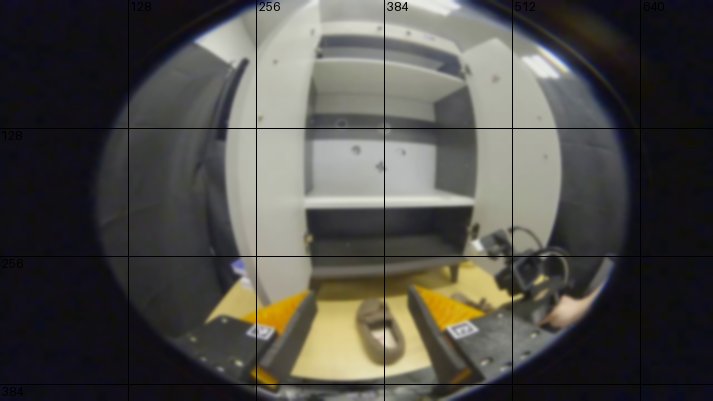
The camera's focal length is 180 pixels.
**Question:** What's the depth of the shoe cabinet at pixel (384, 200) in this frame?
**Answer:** 0.411 m.

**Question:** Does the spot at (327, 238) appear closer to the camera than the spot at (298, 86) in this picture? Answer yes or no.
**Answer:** No.

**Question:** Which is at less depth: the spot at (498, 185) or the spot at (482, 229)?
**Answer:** The spot at (498, 185).

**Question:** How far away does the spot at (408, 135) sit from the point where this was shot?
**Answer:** 0.593 m.

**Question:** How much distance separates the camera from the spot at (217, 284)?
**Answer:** 0.612 m.

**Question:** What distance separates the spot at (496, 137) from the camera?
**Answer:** 0.318 m.

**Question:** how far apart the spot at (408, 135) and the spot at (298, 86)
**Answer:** 0.452 m.

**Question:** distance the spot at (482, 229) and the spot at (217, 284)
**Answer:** 1.163 m.

